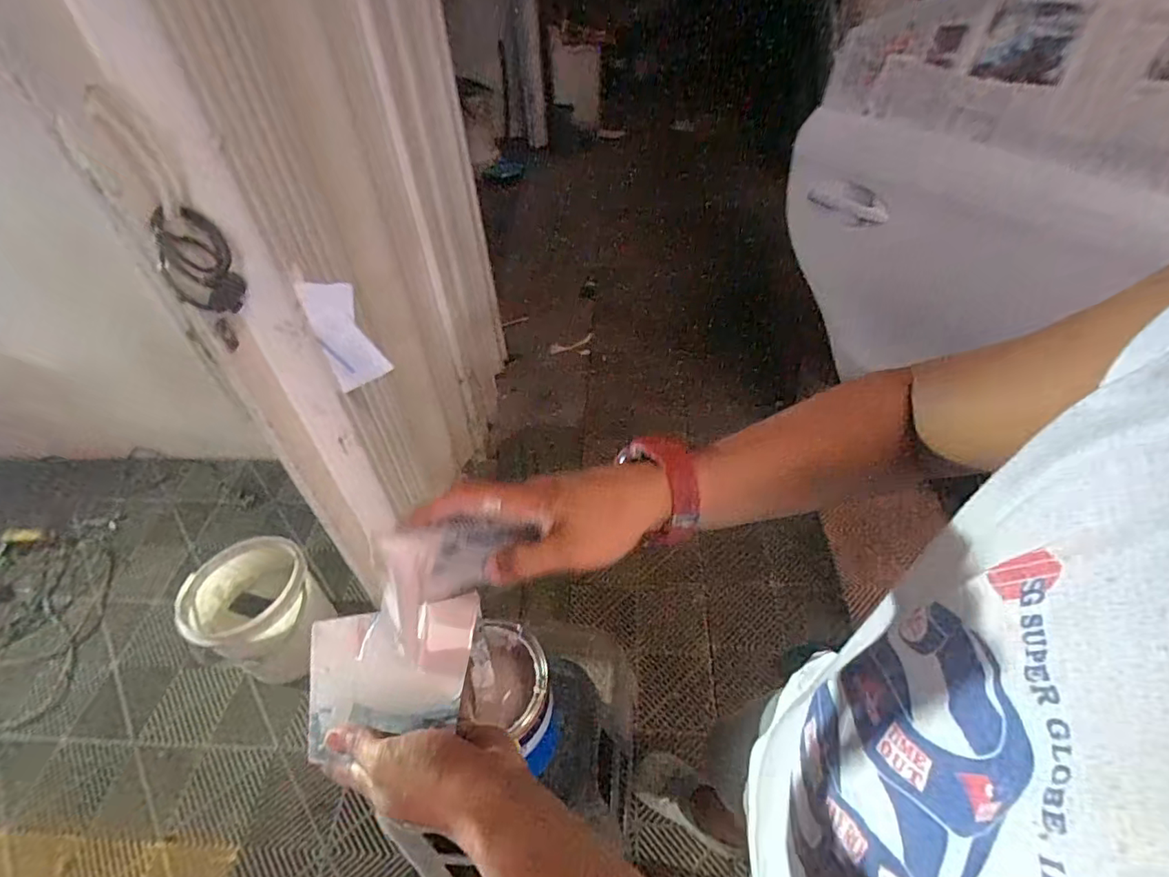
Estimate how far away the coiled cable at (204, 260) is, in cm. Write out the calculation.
Edges: (180, 205), (228, 313)
Physical size ≈ 14.1 cm
Size in pixels = √((228 − 180)² + (313 − 205)²) = 118 px
Focal length ≈ 540 px
Distance from the camera = focal length × physical size / size in pixels = 540 × 14.1 / 118 = 64.5 cm
